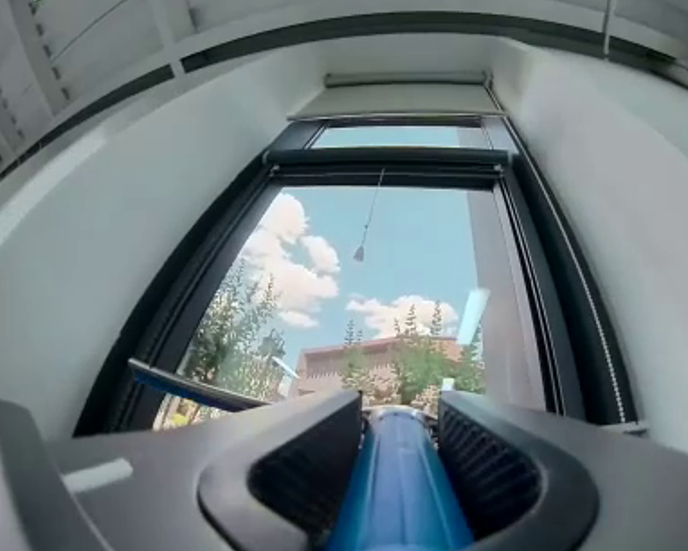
Operator: I need to know: is point (427, 42) nearer the camera than point (177, 307) is? Write 1 for yes and 0 for no.
Robot: 0
Operator: Quick one: depth of point (379, 29) in millimetres? Just the number.
Robot: 1000
Operator: I'm trying to tell which is farther from the camera, point (570, 135) or point (492, 107).
Robot: point (492, 107)
Operator: What distance separates point (330, 83) from the camera in millimetres? Just the number.
Robot: 1108
Operator: From the camera, how far is point (559, 40) in millimetres? Just the number.
Robot: 796
Operator: What's the 3D distance point (379, 29) to point (559, 40) in millimetres? Just the number.
Robot: 913
